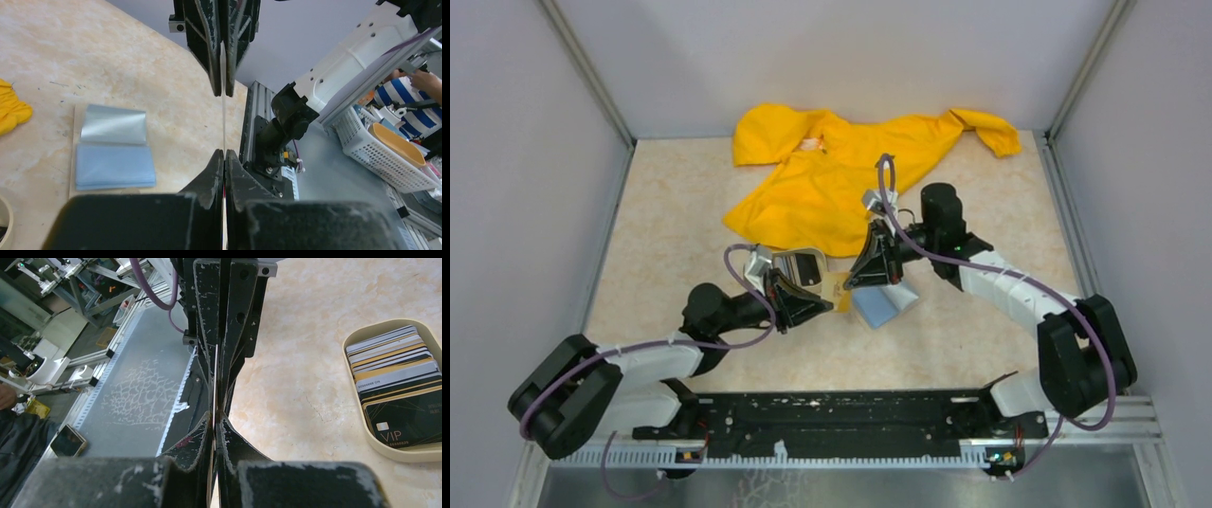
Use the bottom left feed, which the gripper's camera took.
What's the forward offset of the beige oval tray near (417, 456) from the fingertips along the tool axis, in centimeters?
1.0cm
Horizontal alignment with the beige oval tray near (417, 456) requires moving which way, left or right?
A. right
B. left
A
